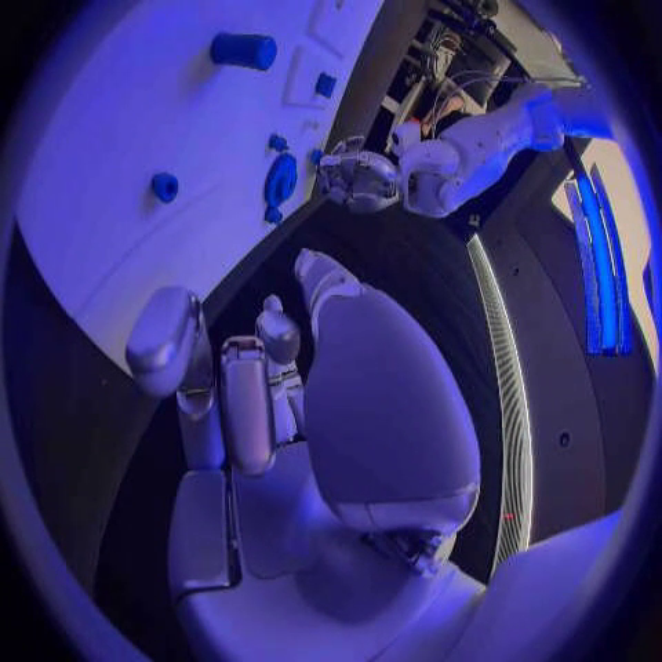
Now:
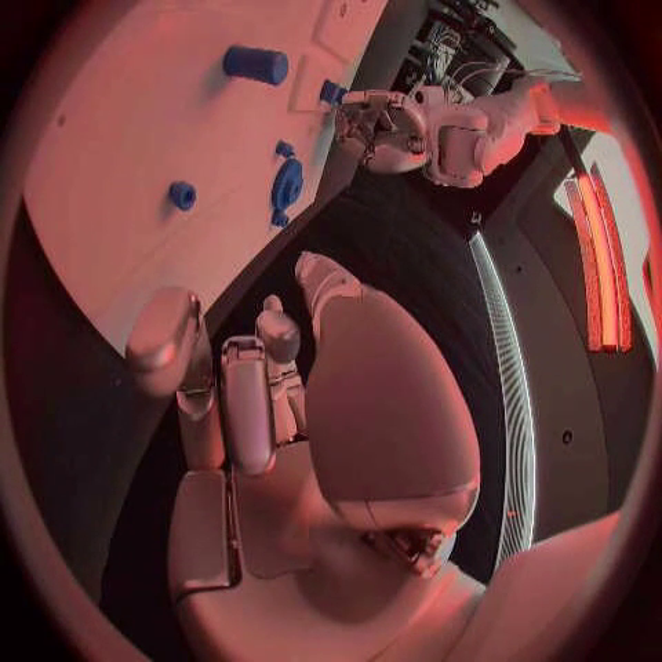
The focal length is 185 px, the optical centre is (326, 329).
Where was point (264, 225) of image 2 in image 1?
[256, 222]
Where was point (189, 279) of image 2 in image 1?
[175, 276]
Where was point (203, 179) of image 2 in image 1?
[189, 173]
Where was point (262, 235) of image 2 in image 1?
[254, 232]
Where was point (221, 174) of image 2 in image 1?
[208, 166]
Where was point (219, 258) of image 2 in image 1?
[208, 255]
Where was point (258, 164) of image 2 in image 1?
[249, 158]
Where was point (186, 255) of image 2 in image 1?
[171, 252]
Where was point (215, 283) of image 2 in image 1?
[204, 281]
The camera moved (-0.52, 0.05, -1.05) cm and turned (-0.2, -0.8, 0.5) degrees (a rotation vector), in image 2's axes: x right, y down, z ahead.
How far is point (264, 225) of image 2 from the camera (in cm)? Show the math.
Same point in image 1: (256, 222)
Lens distortion: too large to triangulate
Depth ≈ 23.4 cm
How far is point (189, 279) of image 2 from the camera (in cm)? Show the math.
Same point in image 1: (175, 276)
Lens distortion: too large to triangulate
Depth ≈ 13.9 cm
